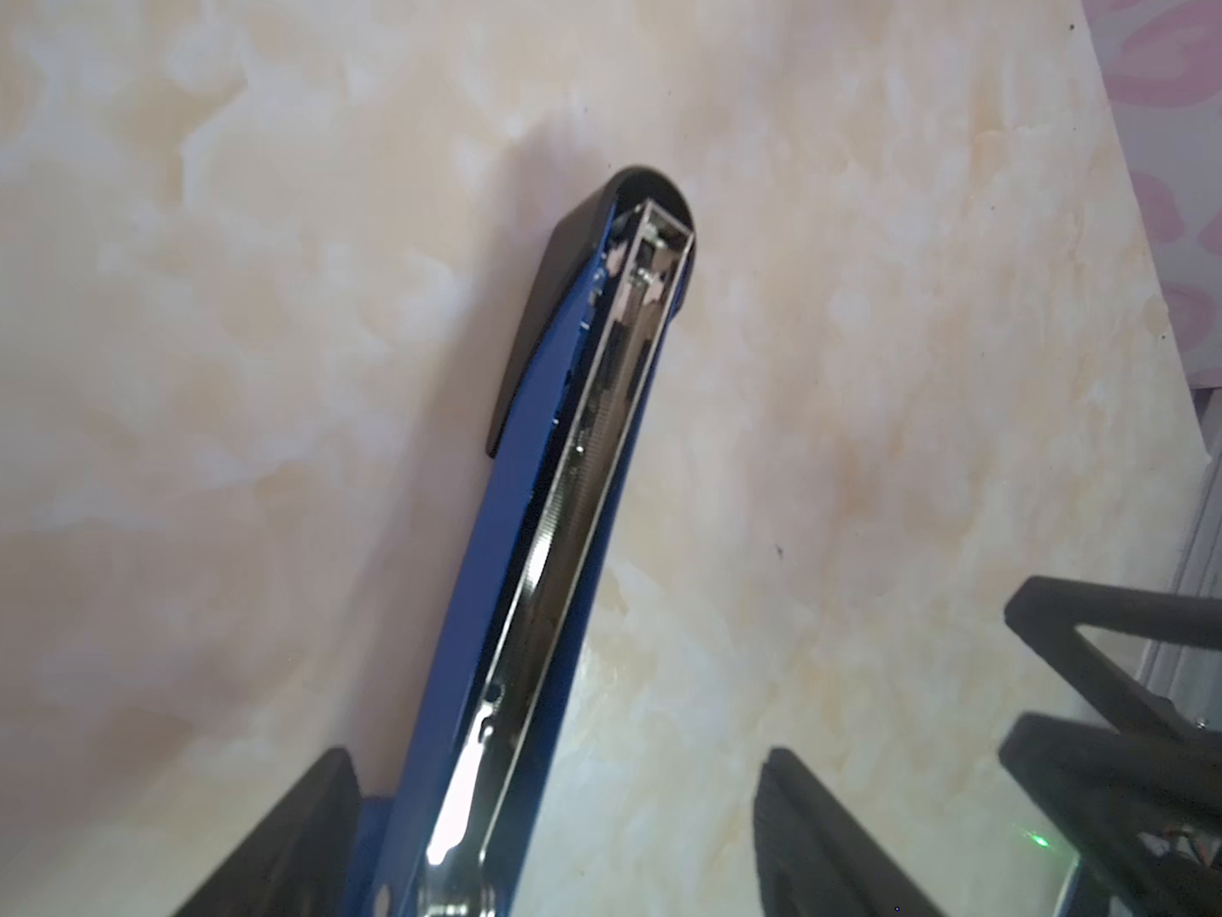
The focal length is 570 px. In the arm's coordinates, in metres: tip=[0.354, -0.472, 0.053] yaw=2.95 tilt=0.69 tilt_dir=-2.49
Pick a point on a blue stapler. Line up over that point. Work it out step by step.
Blue stapler: pixel (367, 883)
Going straight down, the gripper lands at: (498, 733)
Error right in the picture ≈ -0.020 m
Error up in the picture ≈ -0.031 m
Picture right, in the arm's axes = (cos(yaw), sin(yaw)) = (cos(2.95), sin(2.95)) = (-0.982, 0.190)
Picture up, in the arm's axes = (-sin(yaw), cos(yaw)) = (-0.190, -0.982)
Move = error right · picture right + error up · picture up = -0.020 · (-0.982, 0.190) + (-0.031) · (-0.190, -0.982) = (0.026, 0.027) m
Goal = tip + move = (0.354, -0.472) + (0.026, 0.027) = (0.380, -0.445) m
Length of the move = √(0.026² + 0.027²) = 0.037 m
Lined up before moving (within 0.02 m)? 0.037 ≥ 0.02, so no
